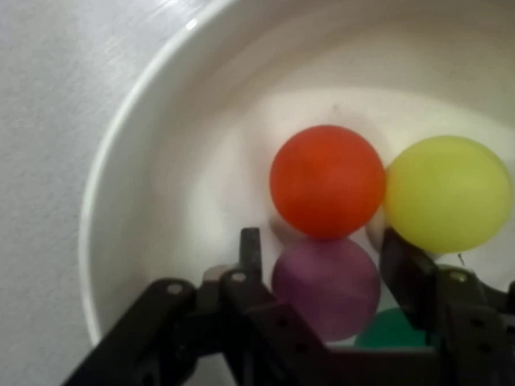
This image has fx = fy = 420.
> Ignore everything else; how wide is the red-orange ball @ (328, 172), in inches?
1.6 inches
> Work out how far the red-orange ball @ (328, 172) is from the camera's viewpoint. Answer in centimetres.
14.7 centimetres
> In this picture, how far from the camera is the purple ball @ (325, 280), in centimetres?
15.2 centimetres
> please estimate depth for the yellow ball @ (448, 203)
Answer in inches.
5.4 inches
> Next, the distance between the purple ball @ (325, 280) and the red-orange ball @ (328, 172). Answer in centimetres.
3.9 centimetres
